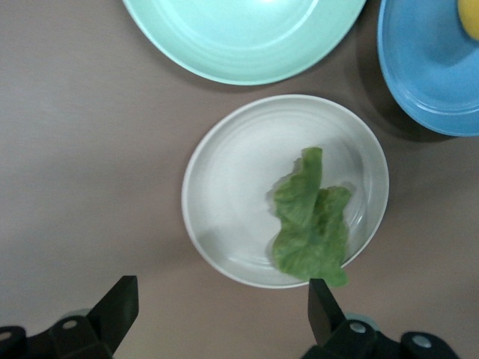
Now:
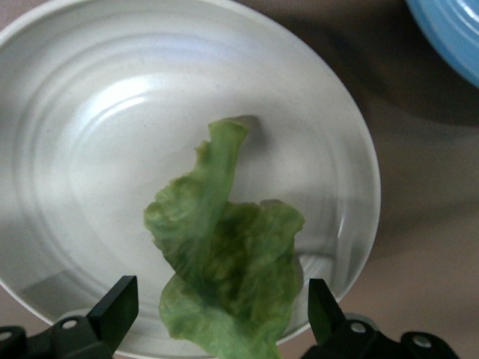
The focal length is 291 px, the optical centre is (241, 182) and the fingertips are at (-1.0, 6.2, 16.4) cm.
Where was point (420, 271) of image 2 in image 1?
[411, 223]
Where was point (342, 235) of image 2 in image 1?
[370, 201]
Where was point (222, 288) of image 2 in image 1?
[317, 229]
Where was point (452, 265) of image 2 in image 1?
[428, 218]
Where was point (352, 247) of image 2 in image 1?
[376, 207]
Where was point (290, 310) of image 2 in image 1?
[344, 248]
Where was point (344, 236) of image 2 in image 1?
[371, 201]
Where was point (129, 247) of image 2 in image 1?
[252, 220]
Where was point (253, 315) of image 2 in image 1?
[331, 245]
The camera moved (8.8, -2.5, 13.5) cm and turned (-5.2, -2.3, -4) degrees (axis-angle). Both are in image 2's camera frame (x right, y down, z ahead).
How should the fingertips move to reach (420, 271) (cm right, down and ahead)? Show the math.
In image 1: (411, 223)
Lens distortion: small
Corrected for the turn = (411, 223) rotated by (5.2, 2.3, 4) degrees = (423, 209)
Parallax in y = 209 − 271 = -62 px
Pixels from centre = 209 − 182 = 27 px
Depth = (focal length × move down − pixels from centre × move ahead) / parallax = (291 × (-2.5) − 27 × 13.5) / (-62) = (-727.5 − 364.5) / (-62) = -1092 / (-62) = 17.6 cm
Right of the camera = (x − centre x) × depth / focal length = (420 − 241) × 17.6 / 291 = 10.8 cm
Down from the camera = (y − centre y) × depth / focal length = (271 − 182) × 17.6 / 291 = 5.4 cm
Offset = (right, down, depth) − fingertips = (10.8, 5.4, 17.6) − (-1.0, 6.2, 16.4) = (11.8, -0.8, 1.2) cm
Would the fingertips close on that exact spot? no
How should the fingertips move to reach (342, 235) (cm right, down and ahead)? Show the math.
In image 1: (370, 201)
Lens distortion: small
Corrected for the turn = (370, 201) rotated by (5.2, 2.3, 4) degrees = (383, 184)
Parallax in y = 184 − 235 = -51 px
Pixels from centre = 184 − 182 = 2 px
Depth = (focal length × move down − pixels from centre × move ahead) / parallax = (291 × (-2.5) − 2 × 13.5) / (-51) = (-727.5 − 27) / (-51) = -754.5 / (-51) = 14.8 cm
Right of the camera = (x − centre x) × depth / focal length = (342 − 241) × 14.8 / 291 = 5.1 cm
Down from the camera = (y − centre y) × depth / focal length = (235 − 182) × 14.8 / 291 = 2.7 cm
Offset = (right, down, depth) − fingertips = (5.1, 2.7, 14.8) − (-1.0, 6.2, 16.4) = (6.1, -3.5, -1.6) cm
Would the fingertips close on that exact spot? no
